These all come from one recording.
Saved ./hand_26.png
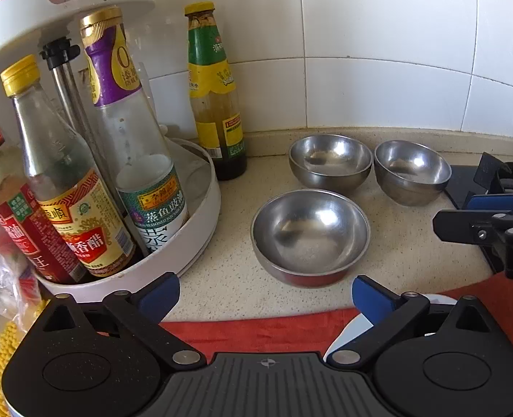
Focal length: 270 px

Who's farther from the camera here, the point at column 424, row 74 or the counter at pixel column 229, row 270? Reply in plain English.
The farther one is the point at column 424, row 74.

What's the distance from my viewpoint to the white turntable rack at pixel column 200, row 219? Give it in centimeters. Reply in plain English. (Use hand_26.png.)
Somewhere near 29 cm.

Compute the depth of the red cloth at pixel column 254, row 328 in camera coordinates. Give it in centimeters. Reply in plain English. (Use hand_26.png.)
It's about 23 cm away.

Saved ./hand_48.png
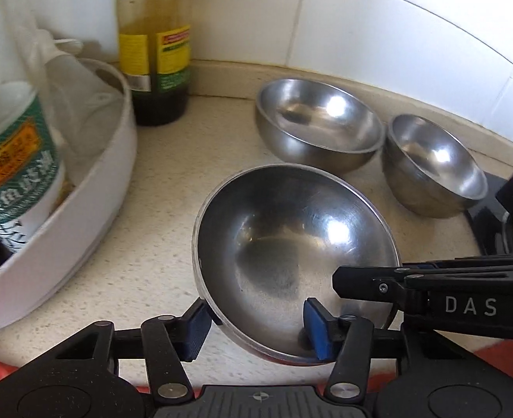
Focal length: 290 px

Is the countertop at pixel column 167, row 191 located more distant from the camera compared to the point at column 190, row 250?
yep

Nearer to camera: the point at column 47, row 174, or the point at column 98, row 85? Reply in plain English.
The point at column 47, row 174 is in front.

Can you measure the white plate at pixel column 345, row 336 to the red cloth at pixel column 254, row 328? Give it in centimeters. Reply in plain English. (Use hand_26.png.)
I'd say 9 cm.

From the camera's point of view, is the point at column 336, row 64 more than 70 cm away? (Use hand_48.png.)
nope

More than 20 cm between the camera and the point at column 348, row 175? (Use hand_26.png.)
yep

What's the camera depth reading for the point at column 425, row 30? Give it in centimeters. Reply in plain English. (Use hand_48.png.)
About 26 cm from the camera.

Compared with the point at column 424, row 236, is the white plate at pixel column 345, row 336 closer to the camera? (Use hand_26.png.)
yep

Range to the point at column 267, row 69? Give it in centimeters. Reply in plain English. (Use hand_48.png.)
30 cm from the camera.

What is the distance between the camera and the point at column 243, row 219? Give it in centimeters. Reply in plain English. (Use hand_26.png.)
About 35 cm from the camera.

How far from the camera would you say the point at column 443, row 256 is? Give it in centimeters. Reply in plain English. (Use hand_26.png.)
Roughly 26 cm.

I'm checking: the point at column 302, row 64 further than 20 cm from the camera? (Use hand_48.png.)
yep

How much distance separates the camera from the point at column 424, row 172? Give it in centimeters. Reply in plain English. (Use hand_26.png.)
About 33 cm from the camera.

